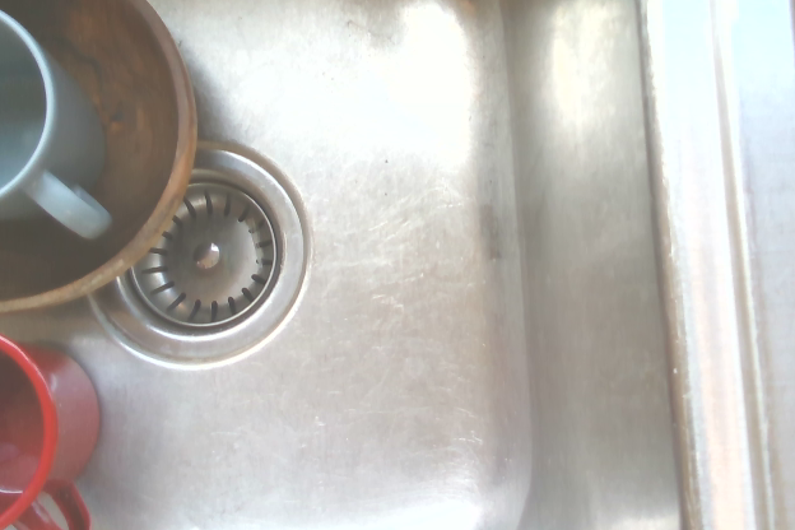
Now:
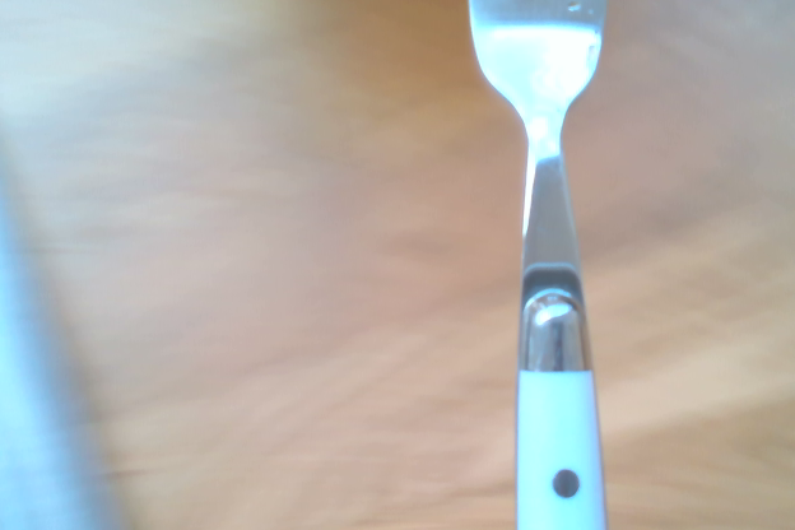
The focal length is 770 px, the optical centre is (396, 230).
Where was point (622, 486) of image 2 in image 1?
out of view
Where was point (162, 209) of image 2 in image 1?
out of view
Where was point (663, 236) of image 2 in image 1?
out of view
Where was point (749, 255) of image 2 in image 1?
out of view
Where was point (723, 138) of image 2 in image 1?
out of view
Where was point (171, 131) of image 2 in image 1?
out of view
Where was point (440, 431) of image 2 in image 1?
out of view
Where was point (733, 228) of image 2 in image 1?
out of view
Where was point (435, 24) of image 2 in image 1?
out of view
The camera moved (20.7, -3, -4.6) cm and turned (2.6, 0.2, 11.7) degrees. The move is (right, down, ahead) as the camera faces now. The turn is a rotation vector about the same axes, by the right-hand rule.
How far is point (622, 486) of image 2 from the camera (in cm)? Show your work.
Same point in image 1: out of view, so can't triangulate
Estimated depth: about 24.6 cm
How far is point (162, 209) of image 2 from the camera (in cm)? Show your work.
Same point in image 1: out of view, so can't triangulate
Estimated depth: about 25.4 cm
